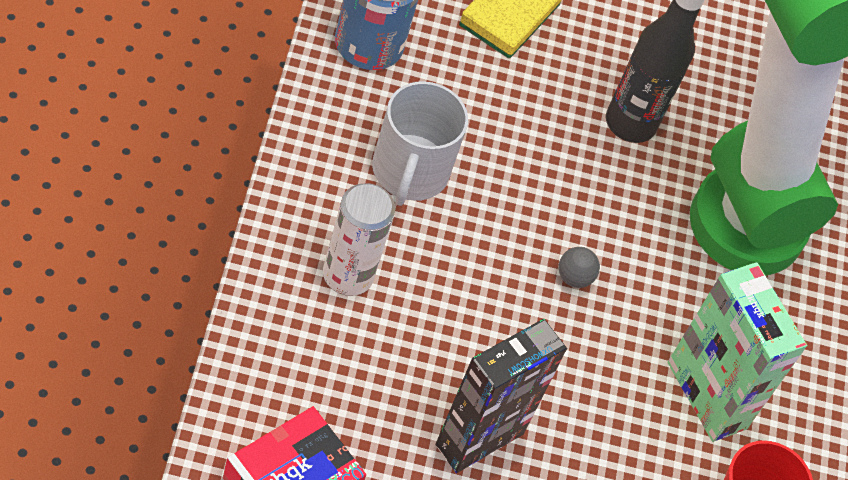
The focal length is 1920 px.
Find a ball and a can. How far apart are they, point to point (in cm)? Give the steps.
Ball: at (579, 267), depth ≈ 196.7 cm
Can: at (358, 239), depth ≈ 185.1 cm
Difference across the image ≈ 22.4 cm
Depth difference = 196.7 − 185.1 = 11.6 cm
Total distance = √(difference across the image² + depth difference²) = √(22.4² + 11.6²) = 25.2 cm
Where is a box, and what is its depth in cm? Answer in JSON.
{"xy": [500, 395], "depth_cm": 173.8}
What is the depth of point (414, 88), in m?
1.99
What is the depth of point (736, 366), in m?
1.84
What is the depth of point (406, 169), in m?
1.94
